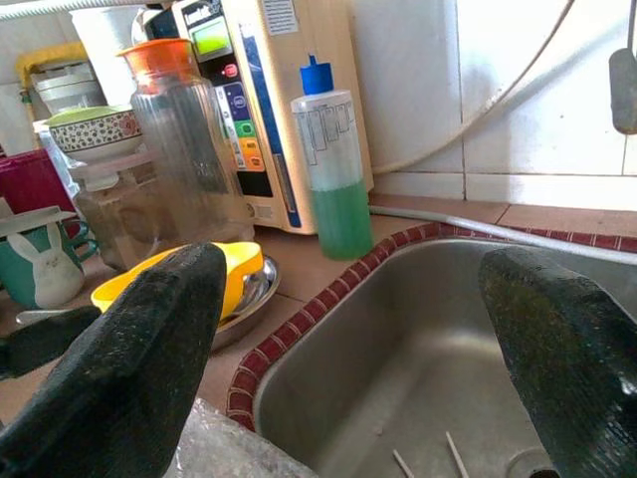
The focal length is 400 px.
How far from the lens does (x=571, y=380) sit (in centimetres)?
6.7

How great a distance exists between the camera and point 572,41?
1.219 feet

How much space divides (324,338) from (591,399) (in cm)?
30.8

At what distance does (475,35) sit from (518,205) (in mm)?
193

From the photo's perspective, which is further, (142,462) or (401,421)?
(401,421)

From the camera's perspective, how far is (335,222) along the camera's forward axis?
0.408 metres

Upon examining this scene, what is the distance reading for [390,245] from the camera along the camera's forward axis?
1.461ft

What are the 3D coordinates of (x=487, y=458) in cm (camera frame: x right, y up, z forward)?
(15.2, -20.3, 35.8)

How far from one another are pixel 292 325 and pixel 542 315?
285 mm

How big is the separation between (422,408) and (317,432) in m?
0.124

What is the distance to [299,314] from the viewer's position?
0.354 metres

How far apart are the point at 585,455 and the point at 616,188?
428mm

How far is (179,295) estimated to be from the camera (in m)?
0.071

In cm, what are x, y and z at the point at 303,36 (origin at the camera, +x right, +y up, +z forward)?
(-1.5, 20.1, 40.4)

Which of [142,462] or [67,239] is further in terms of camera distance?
[67,239]

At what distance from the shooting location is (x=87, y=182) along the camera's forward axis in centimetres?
44.5

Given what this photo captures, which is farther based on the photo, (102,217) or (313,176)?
(102,217)

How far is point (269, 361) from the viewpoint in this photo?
0.315m

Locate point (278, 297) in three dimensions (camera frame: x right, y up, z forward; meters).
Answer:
(-0.039, -0.061, 0.385)

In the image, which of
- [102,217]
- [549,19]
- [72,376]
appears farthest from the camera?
[102,217]

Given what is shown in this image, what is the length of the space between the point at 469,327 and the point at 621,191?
0.208m

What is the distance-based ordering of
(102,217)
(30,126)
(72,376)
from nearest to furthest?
1. (72,376)
2. (102,217)
3. (30,126)

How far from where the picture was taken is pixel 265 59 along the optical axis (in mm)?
382
